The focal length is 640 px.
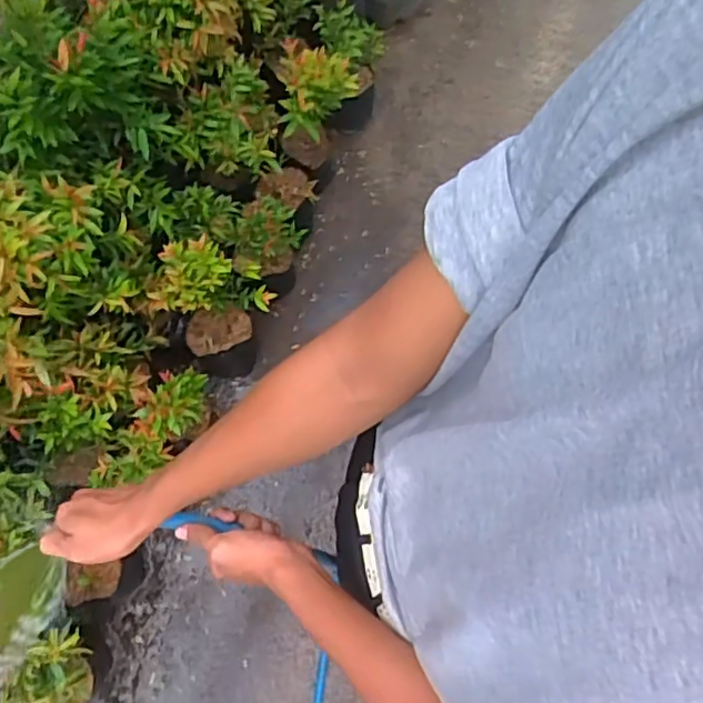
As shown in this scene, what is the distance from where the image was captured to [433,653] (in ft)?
1.376

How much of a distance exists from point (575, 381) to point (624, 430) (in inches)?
1.29

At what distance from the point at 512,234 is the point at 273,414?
244 mm

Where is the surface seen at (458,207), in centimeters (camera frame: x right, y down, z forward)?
(6.0, -8.1, 35.7)

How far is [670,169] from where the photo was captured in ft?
0.846

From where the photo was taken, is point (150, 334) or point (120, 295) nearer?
point (120, 295)

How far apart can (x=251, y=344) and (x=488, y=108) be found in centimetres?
94.2

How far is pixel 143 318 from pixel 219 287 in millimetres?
200

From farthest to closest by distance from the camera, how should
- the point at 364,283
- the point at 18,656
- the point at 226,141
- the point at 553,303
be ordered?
the point at 364,283 → the point at 226,141 → the point at 18,656 → the point at 553,303

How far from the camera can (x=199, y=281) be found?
131.7 centimetres

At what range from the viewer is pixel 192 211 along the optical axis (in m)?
1.415

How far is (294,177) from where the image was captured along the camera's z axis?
1567 millimetres

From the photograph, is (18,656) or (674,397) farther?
(18,656)

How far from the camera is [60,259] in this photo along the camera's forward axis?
113.7 cm

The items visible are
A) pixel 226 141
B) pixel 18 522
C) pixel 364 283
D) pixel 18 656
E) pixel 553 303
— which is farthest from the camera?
pixel 364 283

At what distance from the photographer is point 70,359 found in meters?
1.246

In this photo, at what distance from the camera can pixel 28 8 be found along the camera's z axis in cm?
102.0

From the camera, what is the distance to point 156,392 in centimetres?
122.4

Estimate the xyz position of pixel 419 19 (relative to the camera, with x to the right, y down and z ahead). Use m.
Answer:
(0.195, -0.957, 1.841)

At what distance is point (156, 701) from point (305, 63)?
1.388m

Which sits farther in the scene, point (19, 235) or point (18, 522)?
point (18, 522)

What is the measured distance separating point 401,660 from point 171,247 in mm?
1020

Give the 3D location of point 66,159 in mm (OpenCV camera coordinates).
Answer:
(-566, -381, 1270)
